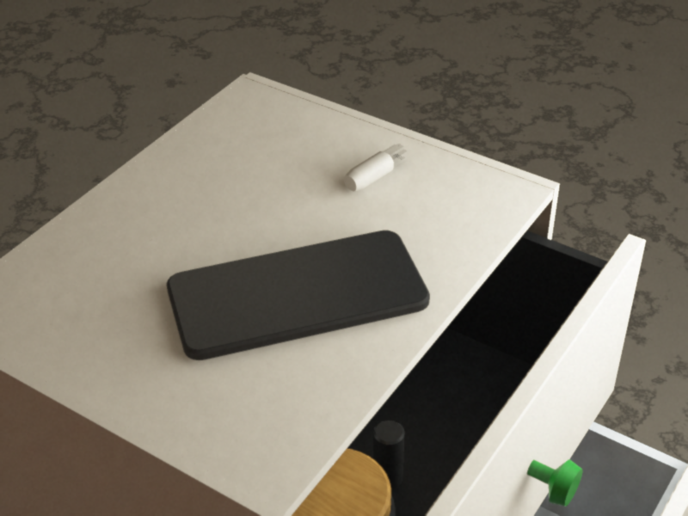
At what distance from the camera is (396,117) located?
190.7 cm

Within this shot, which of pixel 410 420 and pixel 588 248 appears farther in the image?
pixel 588 248

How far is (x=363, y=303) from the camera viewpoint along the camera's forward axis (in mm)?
660

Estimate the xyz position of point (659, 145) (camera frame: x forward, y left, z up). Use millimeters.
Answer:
(1838, -508, 181)

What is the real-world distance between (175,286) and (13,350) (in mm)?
98

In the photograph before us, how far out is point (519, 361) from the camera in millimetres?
841

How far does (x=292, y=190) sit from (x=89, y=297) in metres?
0.155

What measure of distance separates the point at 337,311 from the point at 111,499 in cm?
16.8

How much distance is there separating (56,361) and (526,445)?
0.271 metres

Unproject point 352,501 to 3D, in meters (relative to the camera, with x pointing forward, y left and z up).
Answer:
(0.633, -0.005, -0.135)

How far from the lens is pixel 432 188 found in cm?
75.2

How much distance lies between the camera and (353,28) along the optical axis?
2.124 meters

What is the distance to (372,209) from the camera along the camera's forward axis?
0.737 meters

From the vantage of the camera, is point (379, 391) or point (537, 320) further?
point (537, 320)

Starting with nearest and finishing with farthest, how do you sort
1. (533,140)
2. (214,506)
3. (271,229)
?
(214,506) < (271,229) < (533,140)

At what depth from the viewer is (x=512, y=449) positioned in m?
0.625

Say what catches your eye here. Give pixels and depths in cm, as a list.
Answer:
- plug (375, 168): 74.9 cm
- phone (295, 294): 66.6 cm

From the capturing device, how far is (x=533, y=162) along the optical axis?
5.936 ft
